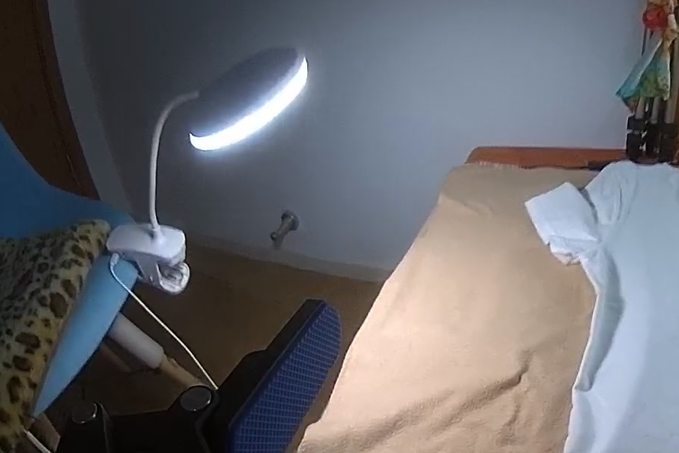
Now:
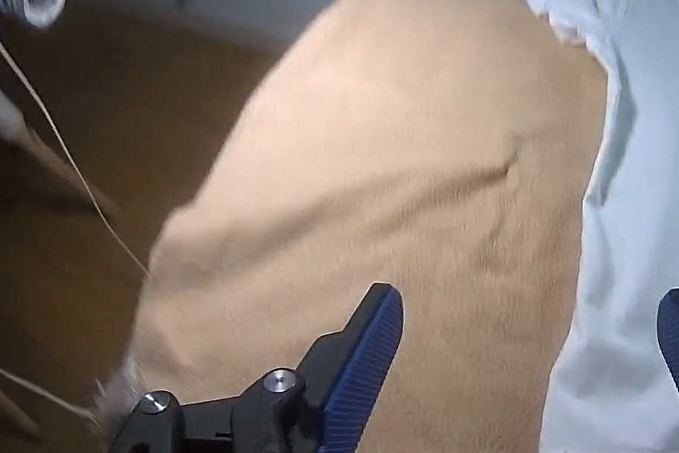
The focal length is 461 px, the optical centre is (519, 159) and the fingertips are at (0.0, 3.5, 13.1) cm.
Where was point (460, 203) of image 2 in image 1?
[489, 404]
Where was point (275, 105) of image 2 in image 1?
[364, 354]
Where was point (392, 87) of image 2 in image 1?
[440, 328]
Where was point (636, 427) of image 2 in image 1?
out of view
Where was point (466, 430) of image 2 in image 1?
out of view
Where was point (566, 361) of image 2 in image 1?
out of view
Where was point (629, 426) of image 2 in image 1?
out of view
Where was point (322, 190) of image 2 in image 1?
[400, 406]
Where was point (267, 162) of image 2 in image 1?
[363, 391]
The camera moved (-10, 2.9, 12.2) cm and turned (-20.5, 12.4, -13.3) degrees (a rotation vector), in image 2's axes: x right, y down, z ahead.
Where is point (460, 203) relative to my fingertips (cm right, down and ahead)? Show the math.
Match in image 1: (489, 404)
Lens distortion: too large to triangulate
Depth ≈ 23.7 cm
Right of the camera = (x − centre x) × depth ÷ focal length = (460 − 519) × 23.7 ÷ 461 = -3.0 cm
Down from the camera = (y − centre y) × depth ÷ focal length = (203 − 159) × 23.7 ÷ 461 = 2.3 cm
From the fingertips = (right, down, depth) − fingertips = (-3.0, 2.3, 23.7) − (0.0, 3.5, 13.1) = (-3.0, -1.2, 10.6) cm
Between the fingers? no
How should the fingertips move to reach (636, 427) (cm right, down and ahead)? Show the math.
Match in image 1: out of view, so can't triangulate
Depth ≈ 17.4 cm
Right of the camera ≈ 5.2 cm
Down from the camera ≈ 11.8 cm
From the fingertips = (right, down, depth) − fingertips = (5.2, 11.8, 17.4) − (0.0, 3.5, 13.1) = (5.2, 8.3, 4.3) cm
Between the fingers? no
